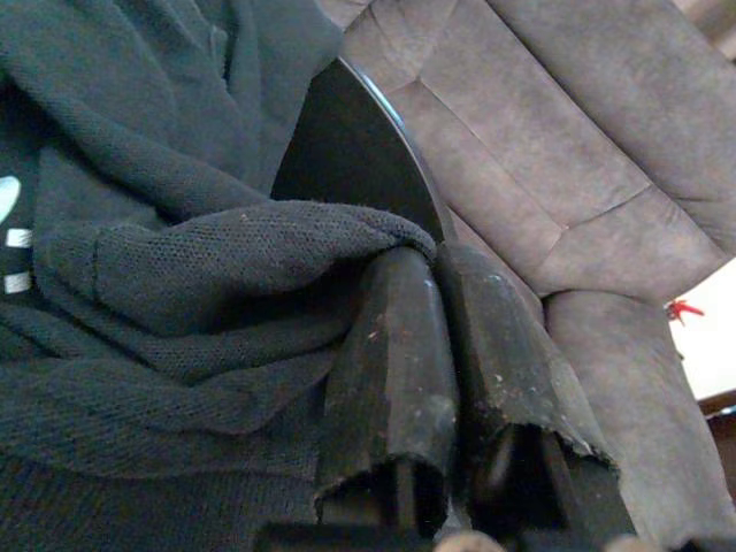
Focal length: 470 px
Along the camera's viewing axis, the point at 219,313 is 8.9 cm out.
By my estimate, the point at 446,53 is 84.0 cm from the camera.
The image puts the point at 468,291 at a depth of 7.2 cm.
From where the picture was taken, the point at 204,183 is about 11.7 cm away.
